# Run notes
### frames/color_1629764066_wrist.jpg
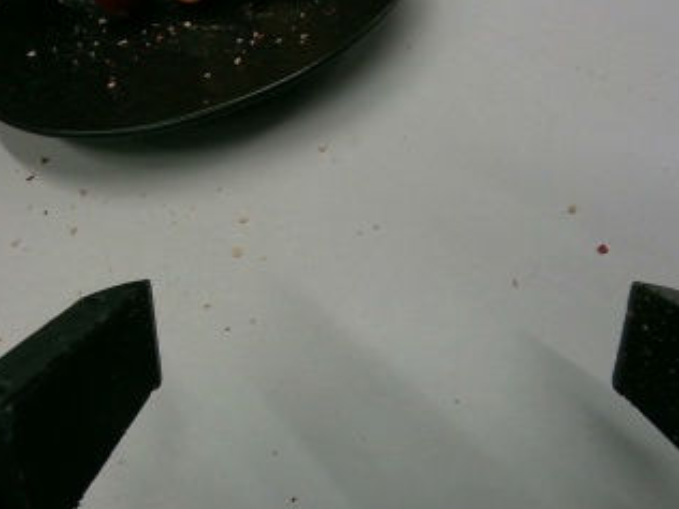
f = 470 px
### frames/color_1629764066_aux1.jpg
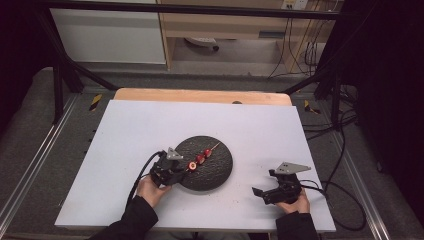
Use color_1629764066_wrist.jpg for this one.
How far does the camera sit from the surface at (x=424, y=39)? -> Approximately 196 mm.
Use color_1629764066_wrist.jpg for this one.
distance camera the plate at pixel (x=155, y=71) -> Approximately 197 mm.
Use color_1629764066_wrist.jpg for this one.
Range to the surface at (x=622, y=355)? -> Approximately 83 mm.
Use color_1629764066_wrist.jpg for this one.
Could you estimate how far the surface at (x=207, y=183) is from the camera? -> Approximately 169 mm.
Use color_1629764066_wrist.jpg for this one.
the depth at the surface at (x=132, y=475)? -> Approximately 115 mm.
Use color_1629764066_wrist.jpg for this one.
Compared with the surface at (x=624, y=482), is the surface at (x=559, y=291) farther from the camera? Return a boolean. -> True
